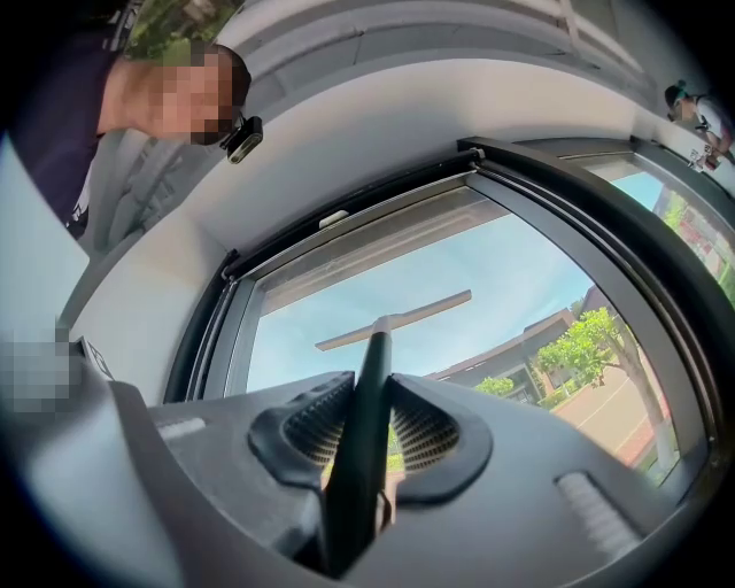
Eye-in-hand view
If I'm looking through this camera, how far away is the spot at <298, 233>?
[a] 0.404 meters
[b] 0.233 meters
a
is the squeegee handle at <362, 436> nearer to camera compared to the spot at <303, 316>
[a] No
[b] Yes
b
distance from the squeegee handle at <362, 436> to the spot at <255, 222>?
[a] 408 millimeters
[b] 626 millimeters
b
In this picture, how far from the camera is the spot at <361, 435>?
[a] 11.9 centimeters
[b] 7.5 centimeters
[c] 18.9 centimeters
b
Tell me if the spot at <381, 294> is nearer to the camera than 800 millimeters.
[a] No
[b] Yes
b
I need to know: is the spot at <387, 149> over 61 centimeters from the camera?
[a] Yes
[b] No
b
